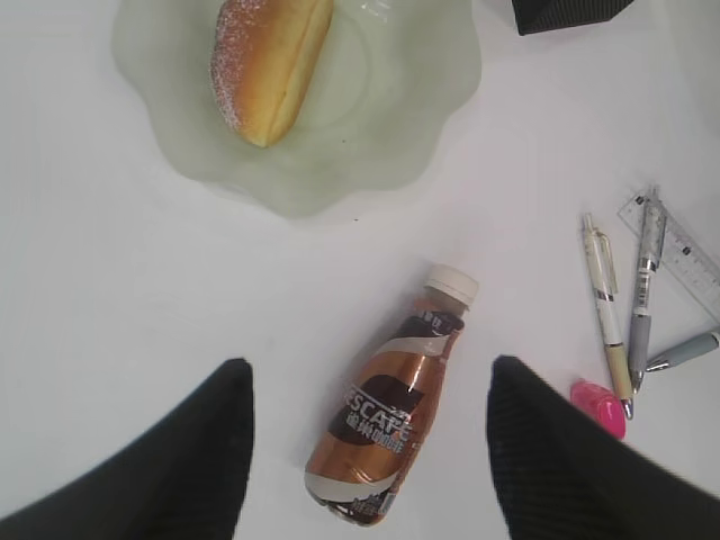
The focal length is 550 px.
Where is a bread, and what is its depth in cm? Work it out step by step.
Pixel: (268, 39)
Edge pixels: (215, 47), (310, 77)
Span in the image = √((310 − 215)² + (77 − 47)²) = 100 px
True span ≈ 5.8 cm
Depth = focal length × true span / span in the image = 550 × 5.8 / 100 = 31.9 cm
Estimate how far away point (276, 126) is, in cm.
33.8
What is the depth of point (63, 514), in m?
0.066
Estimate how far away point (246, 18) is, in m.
0.323
